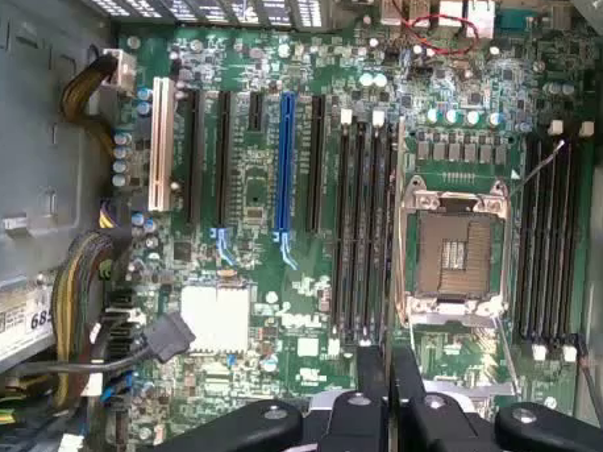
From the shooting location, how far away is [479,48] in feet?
1.084

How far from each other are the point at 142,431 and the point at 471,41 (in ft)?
1.108

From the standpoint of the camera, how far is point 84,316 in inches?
11.10

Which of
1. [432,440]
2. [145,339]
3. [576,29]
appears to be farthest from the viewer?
[576,29]

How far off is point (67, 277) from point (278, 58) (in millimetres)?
184

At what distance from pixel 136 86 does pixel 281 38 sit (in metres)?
0.100

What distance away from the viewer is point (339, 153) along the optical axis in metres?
0.341

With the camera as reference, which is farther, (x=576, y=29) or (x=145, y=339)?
(x=576, y=29)

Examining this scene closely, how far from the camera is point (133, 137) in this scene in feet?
1.139

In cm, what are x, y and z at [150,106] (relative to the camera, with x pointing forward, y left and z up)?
(34.0, 9.7, 7.8)

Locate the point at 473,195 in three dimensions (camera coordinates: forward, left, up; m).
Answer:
(0.335, -0.114, 0.020)

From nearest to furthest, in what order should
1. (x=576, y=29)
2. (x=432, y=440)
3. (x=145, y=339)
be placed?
1. (x=432, y=440)
2. (x=145, y=339)
3. (x=576, y=29)

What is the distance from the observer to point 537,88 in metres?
0.331

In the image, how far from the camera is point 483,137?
0.333 m

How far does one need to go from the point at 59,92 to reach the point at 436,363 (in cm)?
28.4

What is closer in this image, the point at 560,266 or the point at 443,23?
the point at 443,23

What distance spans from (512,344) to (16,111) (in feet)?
1.059

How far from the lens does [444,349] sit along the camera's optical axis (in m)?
0.344

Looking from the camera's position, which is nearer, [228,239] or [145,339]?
[145,339]

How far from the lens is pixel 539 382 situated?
341 millimetres

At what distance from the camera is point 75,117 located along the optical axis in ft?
0.971

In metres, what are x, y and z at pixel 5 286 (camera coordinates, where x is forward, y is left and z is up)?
(0.258, 0.141, -0.029)

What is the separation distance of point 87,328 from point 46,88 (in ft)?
0.427
